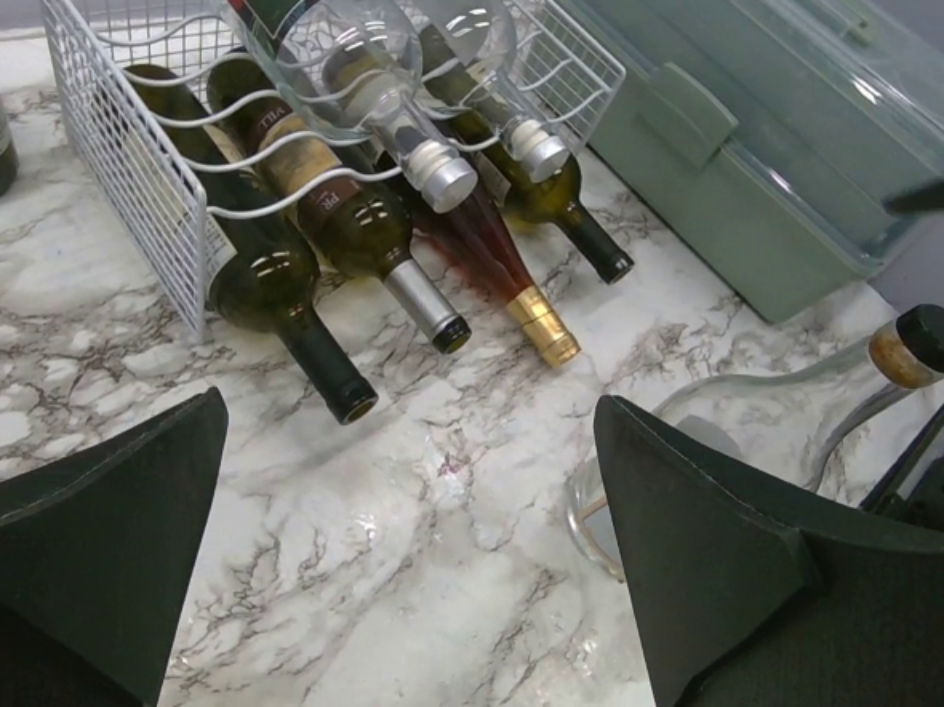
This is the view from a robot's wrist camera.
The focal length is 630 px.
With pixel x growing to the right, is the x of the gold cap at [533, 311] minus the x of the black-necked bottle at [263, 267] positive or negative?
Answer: positive
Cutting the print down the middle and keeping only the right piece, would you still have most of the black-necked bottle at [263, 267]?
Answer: no
